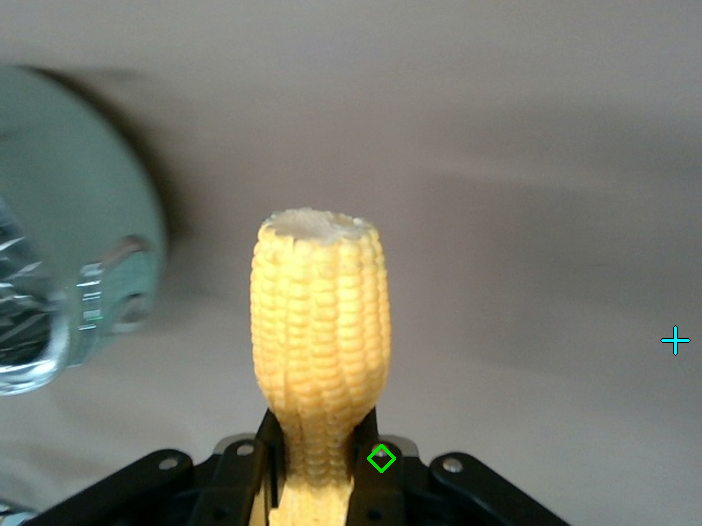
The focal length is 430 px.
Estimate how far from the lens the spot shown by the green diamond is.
11.3 centimeters, roughly.

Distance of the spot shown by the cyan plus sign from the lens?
It's about 34.9 centimeters away.

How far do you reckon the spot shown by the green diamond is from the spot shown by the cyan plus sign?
roughly 35.1 centimeters

